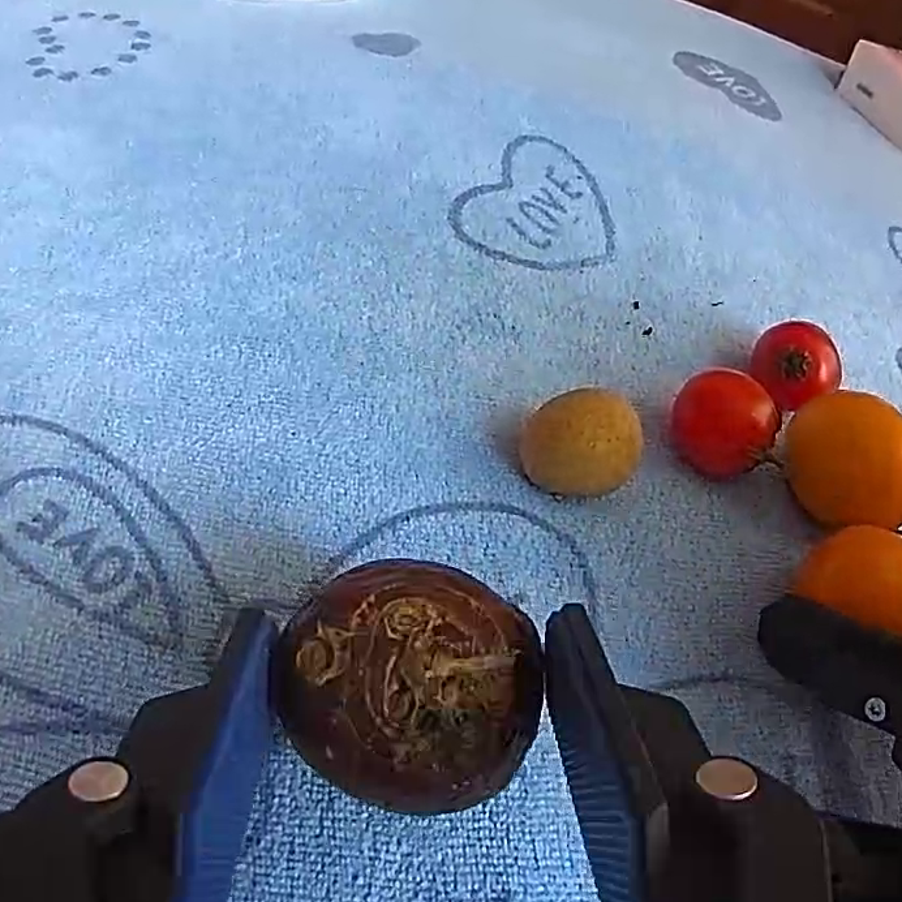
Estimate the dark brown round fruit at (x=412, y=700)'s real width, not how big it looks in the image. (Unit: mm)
40 mm
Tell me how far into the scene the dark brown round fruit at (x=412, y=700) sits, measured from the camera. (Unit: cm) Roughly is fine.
11 cm
